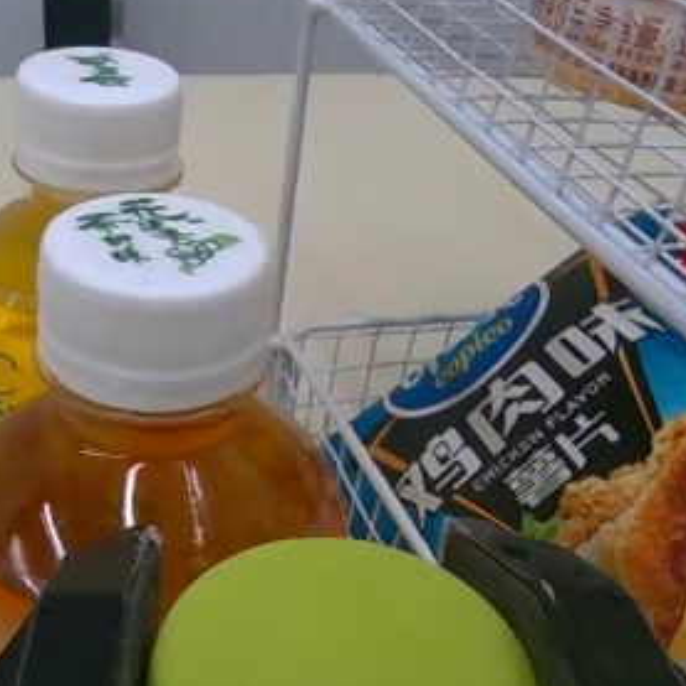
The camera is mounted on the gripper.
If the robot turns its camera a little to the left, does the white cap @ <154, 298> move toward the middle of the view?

yes

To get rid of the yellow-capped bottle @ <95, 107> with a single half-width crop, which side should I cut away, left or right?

left

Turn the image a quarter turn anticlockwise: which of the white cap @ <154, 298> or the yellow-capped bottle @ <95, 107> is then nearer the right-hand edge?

the white cap

